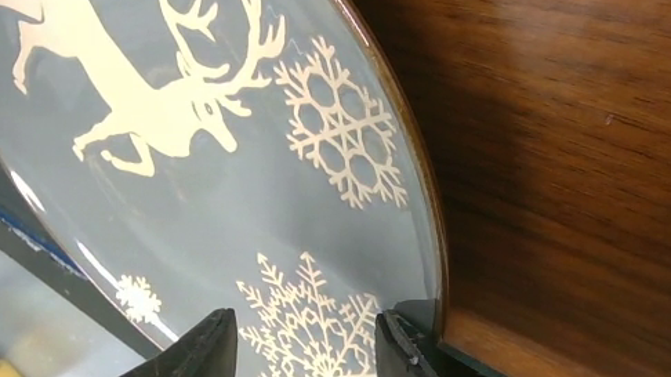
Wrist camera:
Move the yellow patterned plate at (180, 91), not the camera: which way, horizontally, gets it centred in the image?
right

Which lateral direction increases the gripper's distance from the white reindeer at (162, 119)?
right

